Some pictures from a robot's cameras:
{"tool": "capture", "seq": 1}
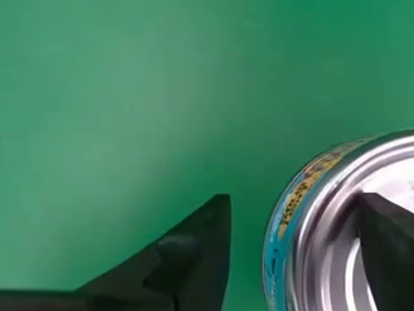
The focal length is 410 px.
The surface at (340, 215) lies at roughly 0.10 m from the camera.
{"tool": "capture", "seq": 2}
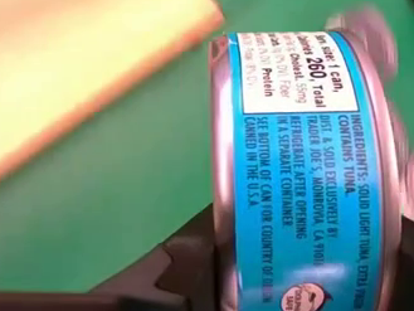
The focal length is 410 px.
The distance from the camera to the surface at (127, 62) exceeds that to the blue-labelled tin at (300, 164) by 0.18 m.
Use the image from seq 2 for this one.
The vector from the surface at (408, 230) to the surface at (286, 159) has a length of 0.03 m.
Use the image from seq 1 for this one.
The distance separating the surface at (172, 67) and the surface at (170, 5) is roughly 0.02 m.
